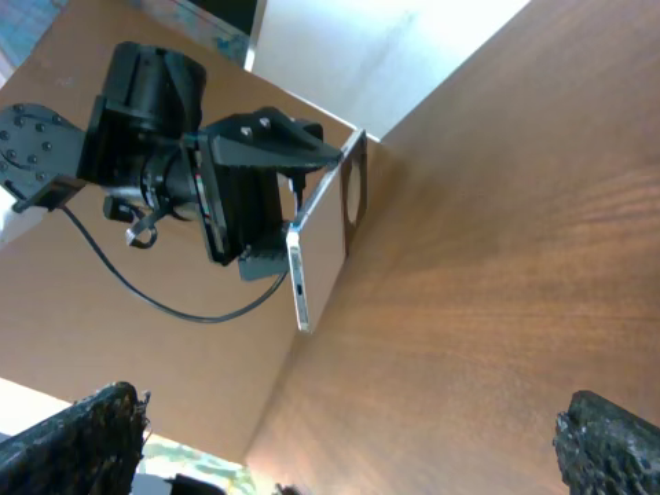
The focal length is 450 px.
1. I'm trying to figure out if the point at (x=571, y=257) or the point at (x=312, y=369) is closer to the camera. Which? Tell me briefly.
Closer: the point at (x=571, y=257)
2. At what distance from the camera does the point at (x=403, y=228) appear? Round it. Tell me briefly.
Looks like 0.67 m.
3. The point at (x=294, y=417) — depth? Round it. Tell me briefly.
It's roughly 0.75 m from the lens.
